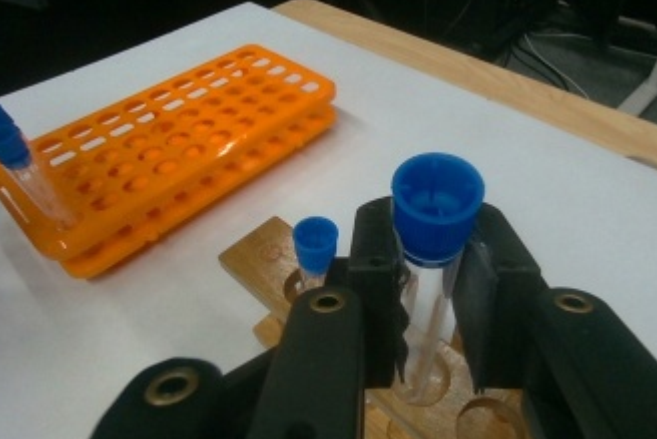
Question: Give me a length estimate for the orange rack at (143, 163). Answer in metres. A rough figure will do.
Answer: Roughly 0.24 metres.

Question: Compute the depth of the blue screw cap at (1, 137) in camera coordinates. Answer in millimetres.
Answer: The blue screw cap at (1, 137) sits about 223 millimetres away.

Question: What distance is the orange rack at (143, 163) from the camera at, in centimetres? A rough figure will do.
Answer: Its depth is about 31 centimetres.

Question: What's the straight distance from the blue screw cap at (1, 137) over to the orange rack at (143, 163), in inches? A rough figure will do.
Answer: ~3 inches

